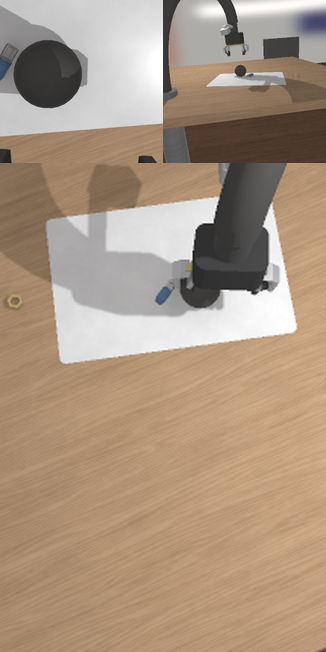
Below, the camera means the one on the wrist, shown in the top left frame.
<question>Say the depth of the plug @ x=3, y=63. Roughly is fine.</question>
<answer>20cm.</answer>
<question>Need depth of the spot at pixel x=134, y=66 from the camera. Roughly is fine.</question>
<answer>21cm.</answer>
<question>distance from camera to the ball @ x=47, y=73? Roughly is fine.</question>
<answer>16cm.</answer>
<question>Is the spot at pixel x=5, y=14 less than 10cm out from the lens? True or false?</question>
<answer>False.</answer>
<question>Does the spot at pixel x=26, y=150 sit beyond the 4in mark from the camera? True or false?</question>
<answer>True.</answer>
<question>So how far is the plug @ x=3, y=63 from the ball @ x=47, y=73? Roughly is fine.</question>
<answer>7cm.</answer>
